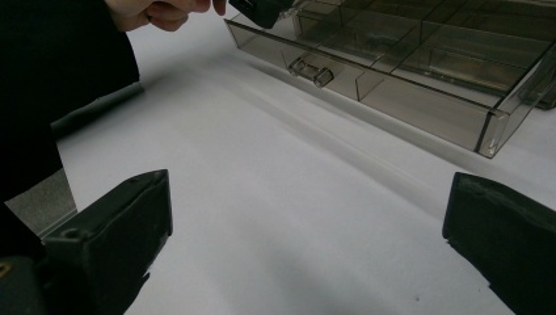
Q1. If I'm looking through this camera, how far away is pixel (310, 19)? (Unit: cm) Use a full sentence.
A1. The camera sees pixel (310, 19) at a depth of 28.6 cm.

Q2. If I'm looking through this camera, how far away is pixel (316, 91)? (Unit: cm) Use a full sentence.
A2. The camera sees pixel (316, 91) at a depth of 24.7 cm.

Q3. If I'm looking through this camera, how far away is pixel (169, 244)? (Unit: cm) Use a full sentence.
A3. The camera sees pixel (169, 244) at a depth of 18.5 cm.

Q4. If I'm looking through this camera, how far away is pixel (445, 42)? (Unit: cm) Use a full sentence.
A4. The camera sees pixel (445, 42) at a depth of 19.9 cm.

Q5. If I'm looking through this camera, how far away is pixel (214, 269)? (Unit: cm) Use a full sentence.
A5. The camera sees pixel (214, 269) at a depth of 16.6 cm.

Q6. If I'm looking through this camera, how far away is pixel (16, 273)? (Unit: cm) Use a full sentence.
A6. The camera sees pixel (16, 273) at a depth of 4.8 cm.

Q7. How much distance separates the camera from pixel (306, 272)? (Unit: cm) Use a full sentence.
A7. In camera coordinates, pixel (306, 272) has a depth of 15.1 cm.

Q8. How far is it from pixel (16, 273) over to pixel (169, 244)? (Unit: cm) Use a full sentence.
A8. The distance separating pixel (16, 273) and pixel (169, 244) is roughly 14.5 cm.

